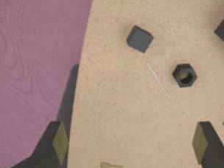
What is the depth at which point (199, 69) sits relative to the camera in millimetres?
287

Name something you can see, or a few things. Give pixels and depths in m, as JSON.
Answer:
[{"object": "nut", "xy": [187, 79], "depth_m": 0.288}, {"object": "cube", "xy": [139, 39], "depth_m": 0.238}]

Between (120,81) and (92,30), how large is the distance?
8.9 centimetres

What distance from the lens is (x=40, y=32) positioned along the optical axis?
95.5cm

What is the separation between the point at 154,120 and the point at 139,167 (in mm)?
141

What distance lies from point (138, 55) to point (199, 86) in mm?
119

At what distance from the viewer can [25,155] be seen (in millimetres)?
1419

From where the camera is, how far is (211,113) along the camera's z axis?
33.5 centimetres

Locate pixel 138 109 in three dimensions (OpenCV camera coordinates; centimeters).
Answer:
(4.5, 4.3, 32.3)

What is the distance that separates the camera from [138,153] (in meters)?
0.38

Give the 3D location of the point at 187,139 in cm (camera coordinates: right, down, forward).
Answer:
(15.4, 11.2, 36.8)

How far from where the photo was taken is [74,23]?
3.089 ft

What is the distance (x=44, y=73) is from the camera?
1.07m

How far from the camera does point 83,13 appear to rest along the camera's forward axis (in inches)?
36.19
